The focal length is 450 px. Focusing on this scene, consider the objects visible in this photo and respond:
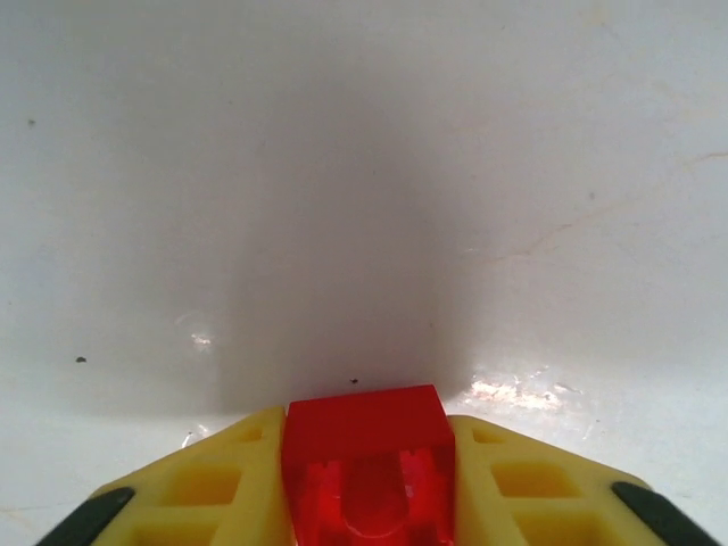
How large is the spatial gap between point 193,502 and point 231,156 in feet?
0.198

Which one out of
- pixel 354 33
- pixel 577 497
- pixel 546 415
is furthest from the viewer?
pixel 546 415

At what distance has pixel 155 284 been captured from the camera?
9.2 centimetres

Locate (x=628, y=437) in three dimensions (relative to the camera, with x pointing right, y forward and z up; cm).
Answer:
(6.6, 11.1, -4.1)

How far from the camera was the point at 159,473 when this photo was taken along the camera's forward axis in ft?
0.224

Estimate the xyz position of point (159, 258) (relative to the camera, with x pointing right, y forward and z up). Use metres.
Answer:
(-0.041, 0.090, 0.003)

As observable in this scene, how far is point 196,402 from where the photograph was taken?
0.329ft

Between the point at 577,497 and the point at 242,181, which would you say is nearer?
the point at 577,497

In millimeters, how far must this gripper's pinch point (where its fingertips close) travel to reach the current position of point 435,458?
18

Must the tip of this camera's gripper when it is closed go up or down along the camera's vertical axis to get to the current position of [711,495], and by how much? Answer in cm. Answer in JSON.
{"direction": "down", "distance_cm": 2.5}

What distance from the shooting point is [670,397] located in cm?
10.8

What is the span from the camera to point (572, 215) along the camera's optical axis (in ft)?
0.305

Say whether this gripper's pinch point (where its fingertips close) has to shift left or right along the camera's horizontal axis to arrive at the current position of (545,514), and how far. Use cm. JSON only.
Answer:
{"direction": "right", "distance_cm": 2.2}

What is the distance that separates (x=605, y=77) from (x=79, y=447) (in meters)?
0.137

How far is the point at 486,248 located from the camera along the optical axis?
0.307 ft

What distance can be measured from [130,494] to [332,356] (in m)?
0.046

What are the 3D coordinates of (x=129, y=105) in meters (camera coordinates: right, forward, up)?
(-0.043, 0.081, 0.031)

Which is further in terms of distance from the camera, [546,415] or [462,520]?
[546,415]

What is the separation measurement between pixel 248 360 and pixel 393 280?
0.036 meters

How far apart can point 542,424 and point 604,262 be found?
1.65 inches

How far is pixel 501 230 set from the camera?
9.3 cm

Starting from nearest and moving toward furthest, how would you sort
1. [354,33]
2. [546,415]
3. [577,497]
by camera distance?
[577,497] < [354,33] < [546,415]

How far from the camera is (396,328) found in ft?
0.321

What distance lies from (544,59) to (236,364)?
0.088 metres

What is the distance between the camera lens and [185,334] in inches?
3.75

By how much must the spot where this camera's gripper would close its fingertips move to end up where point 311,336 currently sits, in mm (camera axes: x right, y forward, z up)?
(-13, 4, 21)

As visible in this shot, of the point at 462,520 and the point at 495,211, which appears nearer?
the point at 462,520
